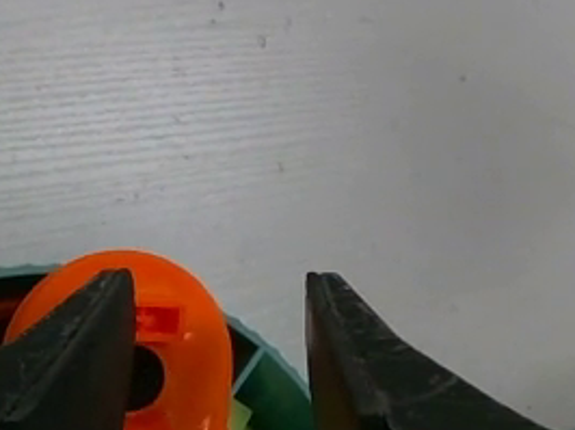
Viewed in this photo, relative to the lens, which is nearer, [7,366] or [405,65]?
[7,366]

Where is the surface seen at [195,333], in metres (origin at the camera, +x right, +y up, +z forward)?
(-0.018, -0.023, 0.167)

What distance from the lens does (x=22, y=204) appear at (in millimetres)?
256

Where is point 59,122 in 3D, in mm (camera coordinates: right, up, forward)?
(-72, 29, 262)

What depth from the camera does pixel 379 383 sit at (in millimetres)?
93

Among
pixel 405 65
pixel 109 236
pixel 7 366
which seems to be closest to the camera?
pixel 7 366

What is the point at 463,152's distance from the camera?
0.329m

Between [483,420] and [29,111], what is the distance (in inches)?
8.20

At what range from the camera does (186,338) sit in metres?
0.166

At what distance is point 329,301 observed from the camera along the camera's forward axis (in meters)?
0.125

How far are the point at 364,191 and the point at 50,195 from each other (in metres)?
0.112

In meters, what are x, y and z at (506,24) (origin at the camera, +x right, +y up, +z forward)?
(0.088, 0.077, 0.343)

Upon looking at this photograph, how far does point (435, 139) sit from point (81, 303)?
221 mm

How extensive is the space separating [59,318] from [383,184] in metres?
0.207

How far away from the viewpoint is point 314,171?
300 mm

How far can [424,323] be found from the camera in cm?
31.5

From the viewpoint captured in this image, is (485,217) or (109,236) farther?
(485,217)

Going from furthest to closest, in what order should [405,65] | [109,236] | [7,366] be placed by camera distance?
[405,65] > [109,236] > [7,366]

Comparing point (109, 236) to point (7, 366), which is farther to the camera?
point (109, 236)

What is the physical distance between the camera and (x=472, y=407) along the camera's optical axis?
0.086 metres

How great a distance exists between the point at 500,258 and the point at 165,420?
204 mm

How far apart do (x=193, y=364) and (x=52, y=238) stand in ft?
0.360

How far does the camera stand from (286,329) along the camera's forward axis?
0.291m
